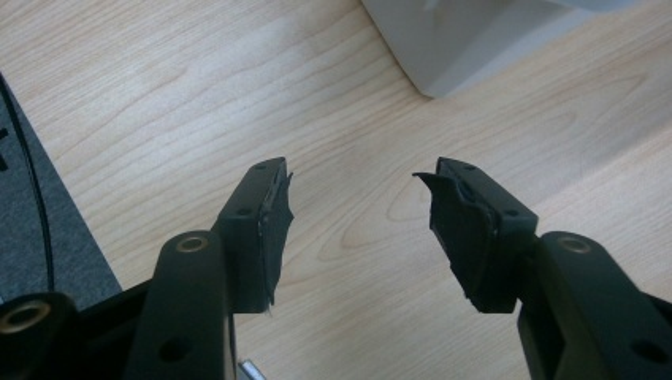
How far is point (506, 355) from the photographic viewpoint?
199 mm

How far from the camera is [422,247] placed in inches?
7.83

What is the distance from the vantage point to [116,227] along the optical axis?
0.19 m

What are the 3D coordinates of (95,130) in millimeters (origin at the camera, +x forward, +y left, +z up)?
(193, 136, 34)

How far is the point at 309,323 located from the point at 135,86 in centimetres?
16.8

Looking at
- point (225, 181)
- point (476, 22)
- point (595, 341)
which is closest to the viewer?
point (595, 341)

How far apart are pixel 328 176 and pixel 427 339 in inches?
4.32

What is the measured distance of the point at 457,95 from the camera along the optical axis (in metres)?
0.20

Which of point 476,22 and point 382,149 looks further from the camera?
point 382,149

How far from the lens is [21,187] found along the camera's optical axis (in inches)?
32.96

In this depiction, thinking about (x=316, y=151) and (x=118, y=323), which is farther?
(x=316, y=151)

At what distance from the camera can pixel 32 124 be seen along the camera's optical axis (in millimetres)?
191

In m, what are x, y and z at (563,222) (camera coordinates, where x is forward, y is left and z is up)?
(0.203, -0.135, -0.019)

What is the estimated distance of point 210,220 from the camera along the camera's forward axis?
0.19 meters

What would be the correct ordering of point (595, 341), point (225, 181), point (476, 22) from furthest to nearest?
1. point (225, 181)
2. point (476, 22)
3. point (595, 341)

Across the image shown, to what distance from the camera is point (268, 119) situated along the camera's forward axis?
0.20 m

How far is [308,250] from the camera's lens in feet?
0.64

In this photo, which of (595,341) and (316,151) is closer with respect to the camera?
(595,341)

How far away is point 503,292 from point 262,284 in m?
0.06

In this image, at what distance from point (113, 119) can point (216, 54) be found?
2.71 inches

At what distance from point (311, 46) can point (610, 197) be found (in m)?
0.20

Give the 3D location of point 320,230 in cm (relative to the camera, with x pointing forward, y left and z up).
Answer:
(19.7, 0.9, -2.3)

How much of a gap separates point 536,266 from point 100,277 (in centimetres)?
100.0
